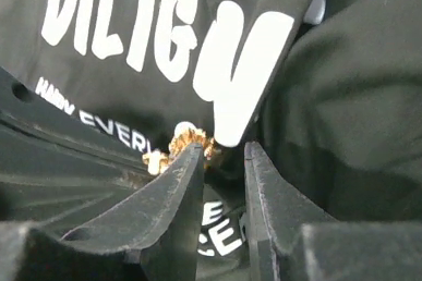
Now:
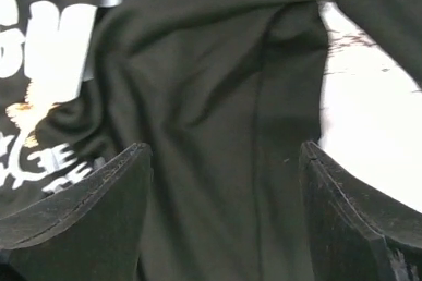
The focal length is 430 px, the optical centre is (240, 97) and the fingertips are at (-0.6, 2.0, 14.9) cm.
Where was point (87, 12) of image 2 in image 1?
[280, 27]
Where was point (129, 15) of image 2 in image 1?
[334, 42]
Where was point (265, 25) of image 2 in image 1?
out of view
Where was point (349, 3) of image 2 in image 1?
out of view
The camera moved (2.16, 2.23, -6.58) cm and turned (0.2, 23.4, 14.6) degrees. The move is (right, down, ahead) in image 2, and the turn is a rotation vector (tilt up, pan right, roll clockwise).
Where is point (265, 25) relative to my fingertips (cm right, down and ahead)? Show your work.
Same point in image 1: out of view, so can't triangulate
Depth by eye ≈ 18.5 cm
Right of the camera = (x - centre x) · depth / focal length = (265 - 240) · 18.5 / 430 = 1.1 cm
Down from the camera = (y - centre y) · depth / focal length = (25 - 97) · 18.5 / 430 = -3.1 cm
Offset = (right, down, depth) - fingertips = (1.1, -3.1, 18.5) - (-0.6, 2.0, 14.9) = (1.7, -5.1, 3.6) cm
If I closed now, would that point be between the fingertips? no
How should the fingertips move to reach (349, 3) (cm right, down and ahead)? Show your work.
Same point in image 1: out of view, so can't triangulate
Depth by eye ≈ 17.2 cm
Right of the camera = (x - centre x) · depth / focal length = (349 - 240) · 17.2 / 430 = 4.4 cm
Down from the camera = (y - centre y) · depth / focal length = (3 - 97) · 17.2 / 430 = -3.8 cm
Offset = (right, down, depth) - fingertips = (4.4, -3.8, 17.2) - (-0.6, 2.0, 14.9) = (5.0, -5.8, 2.3) cm
If I closed now, would that point be between the fingertips? no
